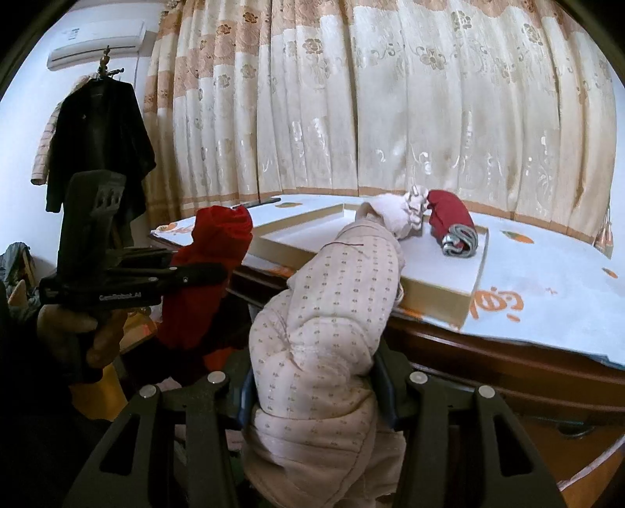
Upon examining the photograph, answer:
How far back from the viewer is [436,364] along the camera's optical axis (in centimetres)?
18.3

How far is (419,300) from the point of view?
0.18m

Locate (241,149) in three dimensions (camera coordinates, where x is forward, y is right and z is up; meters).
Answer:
(0.883, -0.309, 0.501)

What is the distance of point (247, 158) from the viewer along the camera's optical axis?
35.36 inches

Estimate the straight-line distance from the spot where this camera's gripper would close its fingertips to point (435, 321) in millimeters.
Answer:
107

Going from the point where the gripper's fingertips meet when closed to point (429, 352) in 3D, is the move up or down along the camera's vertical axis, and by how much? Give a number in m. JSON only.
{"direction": "down", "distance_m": 0.034}

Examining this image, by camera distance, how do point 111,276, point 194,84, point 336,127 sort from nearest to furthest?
point 111,276
point 336,127
point 194,84

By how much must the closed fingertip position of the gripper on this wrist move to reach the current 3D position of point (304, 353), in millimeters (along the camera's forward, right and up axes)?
(-47, -5, 7)

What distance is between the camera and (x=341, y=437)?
0.07 meters

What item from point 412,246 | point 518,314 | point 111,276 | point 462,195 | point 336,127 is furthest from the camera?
point 336,127

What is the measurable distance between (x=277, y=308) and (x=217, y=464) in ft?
0.23

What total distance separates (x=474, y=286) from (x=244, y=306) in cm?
36.0

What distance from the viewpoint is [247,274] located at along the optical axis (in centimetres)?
29.5

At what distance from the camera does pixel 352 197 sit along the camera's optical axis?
30.28 inches

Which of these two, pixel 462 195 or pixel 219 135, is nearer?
pixel 462 195

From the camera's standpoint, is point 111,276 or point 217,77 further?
point 217,77

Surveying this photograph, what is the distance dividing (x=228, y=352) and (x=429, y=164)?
2.240ft

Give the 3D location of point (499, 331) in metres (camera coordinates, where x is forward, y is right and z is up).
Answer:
(0.147, 0.148, -0.049)

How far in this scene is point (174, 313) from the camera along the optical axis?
19.9 centimetres

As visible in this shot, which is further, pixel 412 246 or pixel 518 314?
pixel 412 246

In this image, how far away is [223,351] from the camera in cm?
32.9

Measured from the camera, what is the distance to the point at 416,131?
1.844 ft

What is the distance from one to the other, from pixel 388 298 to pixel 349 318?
0.86 inches

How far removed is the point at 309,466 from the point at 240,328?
379 mm

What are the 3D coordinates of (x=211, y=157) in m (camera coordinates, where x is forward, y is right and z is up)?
(1.008, -0.507, 0.549)

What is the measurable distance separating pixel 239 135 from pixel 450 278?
0.96m

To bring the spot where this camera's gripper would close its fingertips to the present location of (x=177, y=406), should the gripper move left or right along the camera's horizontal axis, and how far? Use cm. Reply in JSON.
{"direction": "left", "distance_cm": 4.8}
